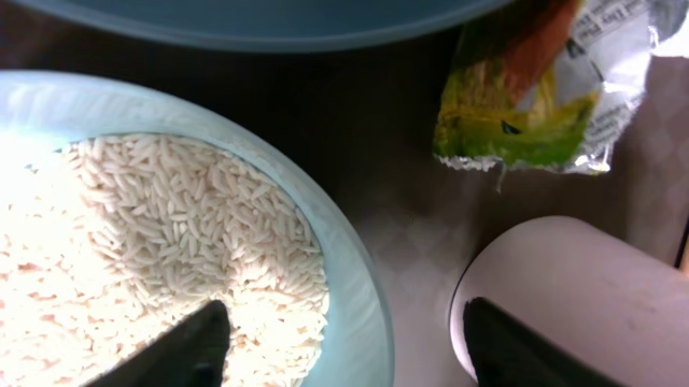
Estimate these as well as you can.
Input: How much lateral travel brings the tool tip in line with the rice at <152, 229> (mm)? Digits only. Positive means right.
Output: -50
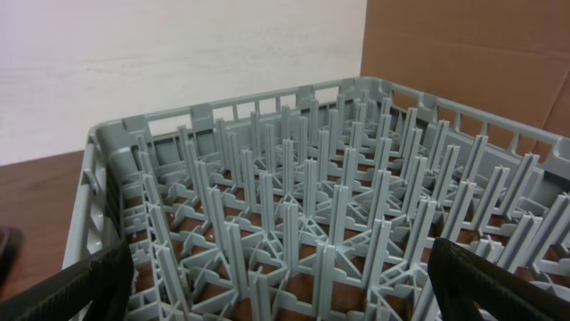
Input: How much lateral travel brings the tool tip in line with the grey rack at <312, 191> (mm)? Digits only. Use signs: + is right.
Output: 32
